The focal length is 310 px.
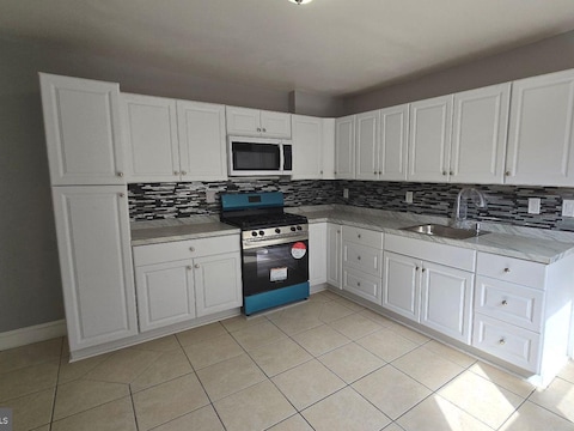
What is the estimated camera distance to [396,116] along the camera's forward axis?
298 centimetres

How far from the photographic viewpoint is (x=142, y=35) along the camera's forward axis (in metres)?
2.43

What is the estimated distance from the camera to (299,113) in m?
3.83

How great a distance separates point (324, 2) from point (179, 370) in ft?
8.64

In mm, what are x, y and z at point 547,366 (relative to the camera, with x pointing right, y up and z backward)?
(1749, -1018, -1898)

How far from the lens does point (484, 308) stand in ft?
6.94

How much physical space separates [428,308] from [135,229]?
107 inches

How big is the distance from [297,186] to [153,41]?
210 cm

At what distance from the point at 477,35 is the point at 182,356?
130 inches

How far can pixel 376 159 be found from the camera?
327 centimetres

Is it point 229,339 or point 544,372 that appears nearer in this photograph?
point 544,372

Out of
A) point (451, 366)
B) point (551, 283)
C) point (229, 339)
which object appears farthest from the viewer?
point (229, 339)

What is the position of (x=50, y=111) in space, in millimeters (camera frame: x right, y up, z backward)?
(-1566, 697, -2326)

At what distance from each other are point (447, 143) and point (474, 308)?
137cm

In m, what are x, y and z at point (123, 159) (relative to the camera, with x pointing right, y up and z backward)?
(-1.21, 0.42, -2.53)

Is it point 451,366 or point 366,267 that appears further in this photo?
point 366,267

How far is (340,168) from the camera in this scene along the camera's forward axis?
12.3 feet

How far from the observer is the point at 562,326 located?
1.99 meters

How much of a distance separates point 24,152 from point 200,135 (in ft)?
4.31

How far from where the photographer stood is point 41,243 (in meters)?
2.88

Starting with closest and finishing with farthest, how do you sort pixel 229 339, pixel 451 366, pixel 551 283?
pixel 551 283 → pixel 451 366 → pixel 229 339

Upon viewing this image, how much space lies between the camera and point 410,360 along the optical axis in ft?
7.43
